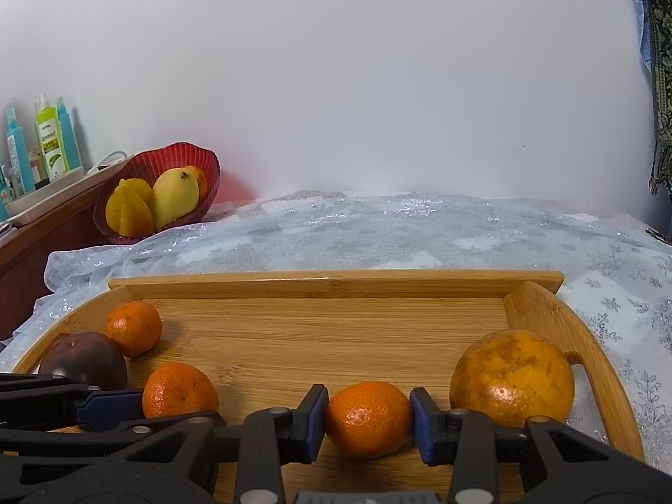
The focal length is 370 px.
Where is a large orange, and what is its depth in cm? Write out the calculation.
Position in the image: (368, 418)
Endpoints: (368, 381), (368, 458)
Span in the image = 458 - 381 = 77 px
True span ~ 2.7 cm
Distance from the camera = focal length * true span / span in the image = 370 * 2.7 / 77 = 13.0 cm
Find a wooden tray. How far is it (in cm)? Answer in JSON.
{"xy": [266, 336], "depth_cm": 22.5}
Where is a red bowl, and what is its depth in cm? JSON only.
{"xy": [151, 164], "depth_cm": 51.7}
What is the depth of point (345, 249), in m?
0.34
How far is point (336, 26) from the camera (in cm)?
42.8
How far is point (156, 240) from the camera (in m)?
0.38
